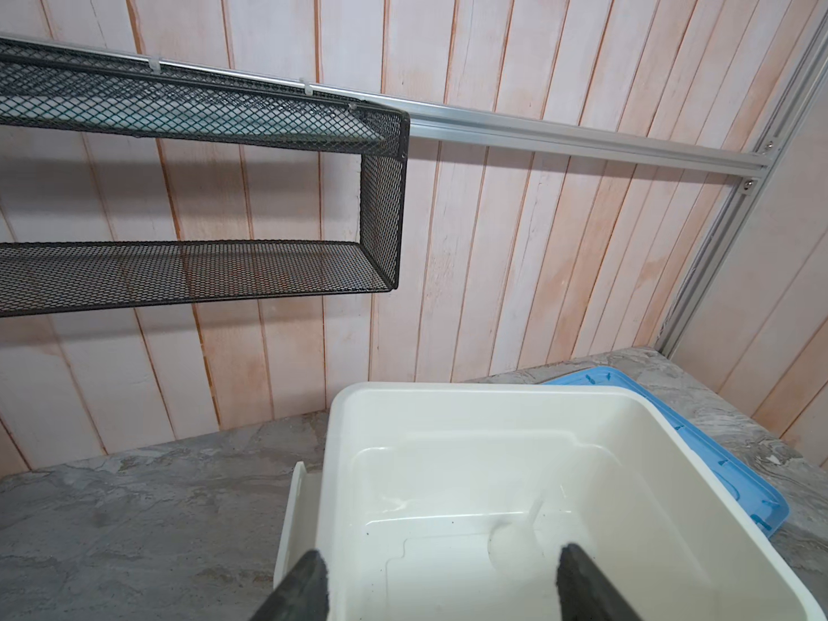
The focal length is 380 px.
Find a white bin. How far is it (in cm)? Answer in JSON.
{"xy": [442, 458], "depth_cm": 40.5}
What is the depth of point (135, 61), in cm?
28.5
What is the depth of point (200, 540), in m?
0.395
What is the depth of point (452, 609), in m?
0.372
